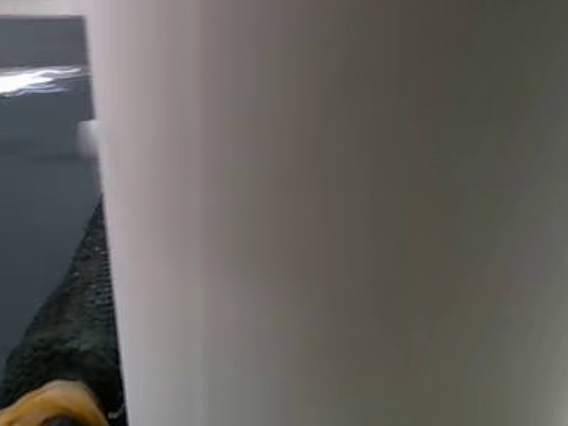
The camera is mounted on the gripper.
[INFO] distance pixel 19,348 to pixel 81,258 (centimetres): 1.5
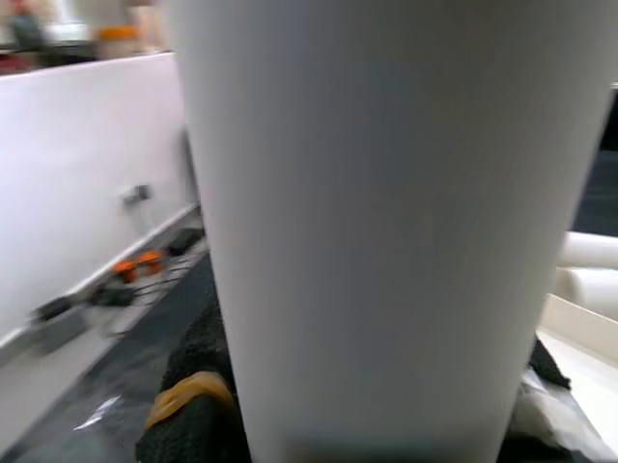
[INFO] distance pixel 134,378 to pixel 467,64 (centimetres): 33.7
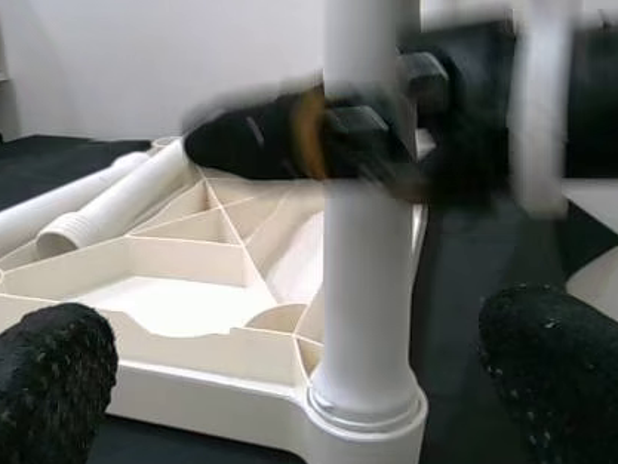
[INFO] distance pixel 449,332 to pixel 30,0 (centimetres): 80.0
